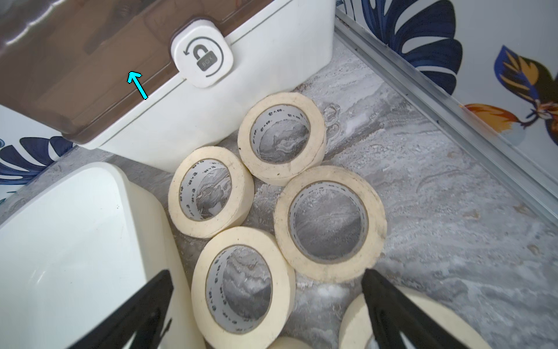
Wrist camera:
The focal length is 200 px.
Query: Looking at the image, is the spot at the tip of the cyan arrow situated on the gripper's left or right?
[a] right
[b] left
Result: b
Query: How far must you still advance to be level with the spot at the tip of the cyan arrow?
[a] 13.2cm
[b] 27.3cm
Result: a
